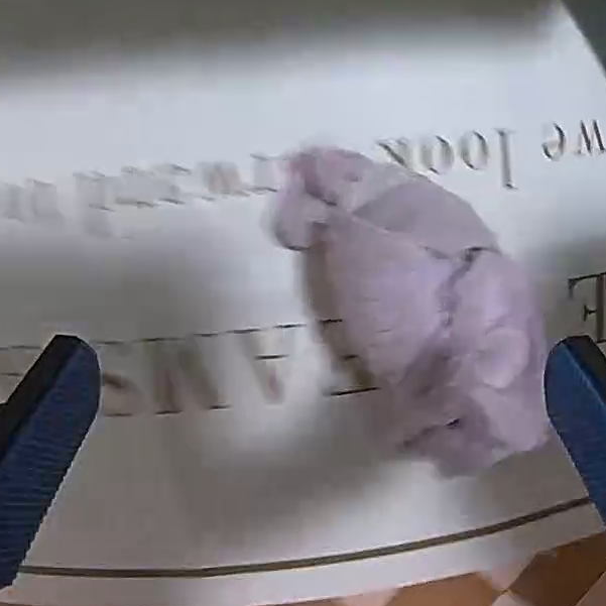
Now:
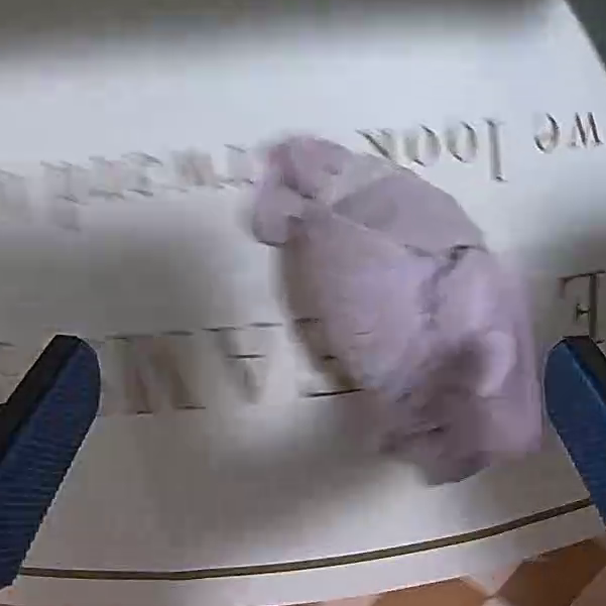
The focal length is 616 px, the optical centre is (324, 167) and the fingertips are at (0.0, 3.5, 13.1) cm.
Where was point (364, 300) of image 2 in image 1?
[385, 301]
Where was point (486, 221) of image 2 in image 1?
[498, 225]
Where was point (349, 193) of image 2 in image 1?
[369, 199]
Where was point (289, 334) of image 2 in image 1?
[313, 334]
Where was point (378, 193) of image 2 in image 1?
[396, 199]
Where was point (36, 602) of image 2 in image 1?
[59, 601]
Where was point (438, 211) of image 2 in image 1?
[452, 215]
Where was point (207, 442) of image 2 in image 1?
[230, 440]
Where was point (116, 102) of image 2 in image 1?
[147, 115]
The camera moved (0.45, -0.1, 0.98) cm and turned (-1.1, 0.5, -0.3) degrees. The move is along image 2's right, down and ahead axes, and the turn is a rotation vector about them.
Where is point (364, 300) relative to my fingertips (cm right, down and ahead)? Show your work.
In image 1: (385, 301)
Lens distortion: small
With the camera's turn undone = (385, 301) rotated by (1.1, -0.5, 0.3) degrees = (379, 289)
Shift in x = 379 − 364 = 15 px
Pixels from centre = 379 − 324 = 55 px
Depth = (focal length × move right − pixels from centre × move ahead) ÷ shift = (616 × 0.45 − 55 × 0.98) ÷ 15 = (277.2 − 53.9) ÷ 15 = 223.3 ÷ 15 = 14.9 cm
Right of the camera = (x − centre x) × depth ÷ focal length = (364 − 324) × 14.9 ÷ 616 = 1.0 cm
Down from the camera = (y − centre y) × depth ÷ focal length = (300 − 167) × 14.9 ÷ 616 = 3.2 cm
Offset = (right, down, depth) − fingertips = (1.0, 3.2, 14.9) − (0.0, 3.5, 13.1) = (1.0, -0.3, 1.8) cm
Is that point where the fingertips would close? no
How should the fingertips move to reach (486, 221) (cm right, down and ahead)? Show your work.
In image 1: (498, 225)
Lens distortion: small
With the camera's turn undone = (498, 225) rotated by (1.1, -0.5, 0.3) degrees = (492, 214)
Shift in y = 214 − 221 = -7 px, too small to triangulate
Depth by eye ≈ 18.4 cm
Right of the camera ≈ 5.0 cm
Down from the camera ≈ 1.6 cm
Offset = (right, down, depth) − fingertips = (5.0, 1.6, 18.4) − (0.0, 3.5, 13.1) = (5.0, -1.9, 5.3) cm
Is that point where the fingertips would close? no
